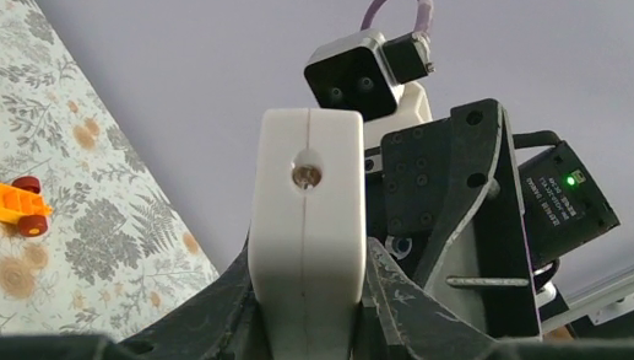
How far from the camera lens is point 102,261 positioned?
65.1cm

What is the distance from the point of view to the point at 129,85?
87.3 cm

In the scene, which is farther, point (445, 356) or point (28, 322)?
point (28, 322)

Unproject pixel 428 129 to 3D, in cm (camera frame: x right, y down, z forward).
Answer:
(5.1, -2.3, 24.3)

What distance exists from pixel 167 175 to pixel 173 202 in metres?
0.048

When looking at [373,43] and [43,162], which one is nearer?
[373,43]

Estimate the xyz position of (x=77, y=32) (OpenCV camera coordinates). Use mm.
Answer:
(-388, -239, 858)

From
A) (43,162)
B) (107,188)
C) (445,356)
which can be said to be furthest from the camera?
(107,188)

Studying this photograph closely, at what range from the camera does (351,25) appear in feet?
2.668

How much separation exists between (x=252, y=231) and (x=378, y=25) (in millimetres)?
761

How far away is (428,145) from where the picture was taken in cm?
24.0

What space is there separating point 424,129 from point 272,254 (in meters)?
0.169

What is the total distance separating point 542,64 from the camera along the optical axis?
797mm

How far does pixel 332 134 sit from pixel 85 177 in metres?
0.686

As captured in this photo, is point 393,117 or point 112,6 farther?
point 112,6

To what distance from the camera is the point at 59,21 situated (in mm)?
852

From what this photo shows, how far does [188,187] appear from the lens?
90.5 centimetres

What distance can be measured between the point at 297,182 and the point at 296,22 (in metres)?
0.766

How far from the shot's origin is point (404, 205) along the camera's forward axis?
0.239 meters

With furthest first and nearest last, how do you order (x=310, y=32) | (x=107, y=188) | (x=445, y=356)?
(x=310, y=32), (x=107, y=188), (x=445, y=356)

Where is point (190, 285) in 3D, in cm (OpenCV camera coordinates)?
(-19.2, 16.0, 80.4)

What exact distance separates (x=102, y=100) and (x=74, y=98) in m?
0.095

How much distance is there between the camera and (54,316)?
53.8 cm
